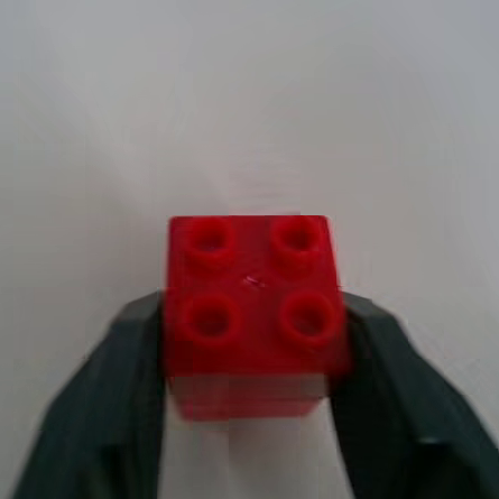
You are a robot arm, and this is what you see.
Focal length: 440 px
Input: Exceeds 5.3 cm in width: the red cube near (251, 315)?
Output: No
